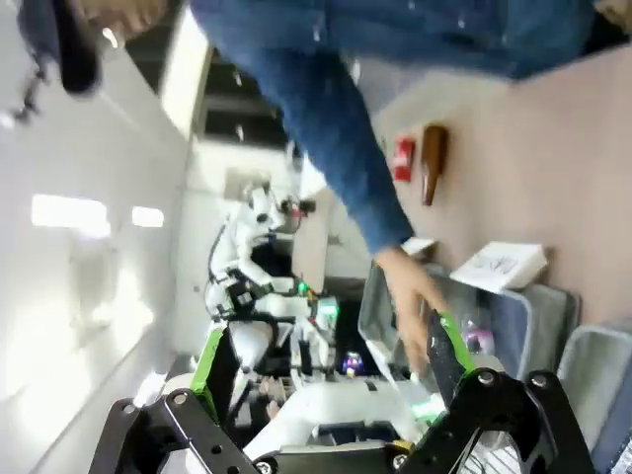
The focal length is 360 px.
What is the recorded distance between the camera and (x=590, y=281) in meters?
0.361

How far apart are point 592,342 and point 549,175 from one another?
257 mm

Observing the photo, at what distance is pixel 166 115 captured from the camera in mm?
4240

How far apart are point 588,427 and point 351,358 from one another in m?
2.211

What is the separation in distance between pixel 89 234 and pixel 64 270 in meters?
0.483

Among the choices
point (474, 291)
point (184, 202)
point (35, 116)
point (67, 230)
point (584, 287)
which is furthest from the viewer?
point (184, 202)

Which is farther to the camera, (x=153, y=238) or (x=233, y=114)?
(x=233, y=114)

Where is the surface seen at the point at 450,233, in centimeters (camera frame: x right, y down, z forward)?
(26.7, -2.1, 70.3)

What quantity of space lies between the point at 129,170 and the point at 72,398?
226.4 centimetres

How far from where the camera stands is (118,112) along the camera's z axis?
9.217ft

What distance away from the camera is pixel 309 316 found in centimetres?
204.6

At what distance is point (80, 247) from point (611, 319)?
2.997 m

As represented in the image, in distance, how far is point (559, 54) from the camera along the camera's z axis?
15.55 inches

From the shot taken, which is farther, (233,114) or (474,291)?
(233,114)

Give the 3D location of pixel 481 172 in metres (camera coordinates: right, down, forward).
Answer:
(0.299, -0.133, 0.612)

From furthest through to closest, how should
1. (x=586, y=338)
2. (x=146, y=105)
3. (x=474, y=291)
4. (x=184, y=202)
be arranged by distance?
(x=184, y=202)
(x=146, y=105)
(x=474, y=291)
(x=586, y=338)

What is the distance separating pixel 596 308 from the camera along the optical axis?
1.130 ft

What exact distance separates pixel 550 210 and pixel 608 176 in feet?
0.371

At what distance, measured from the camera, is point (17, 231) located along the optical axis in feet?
5.035

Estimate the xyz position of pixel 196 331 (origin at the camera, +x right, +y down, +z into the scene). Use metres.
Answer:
(-2.017, 1.417, 5.461)

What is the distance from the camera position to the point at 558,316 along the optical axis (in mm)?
365

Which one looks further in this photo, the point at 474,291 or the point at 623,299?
the point at 474,291

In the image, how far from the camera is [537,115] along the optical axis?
46.3 centimetres
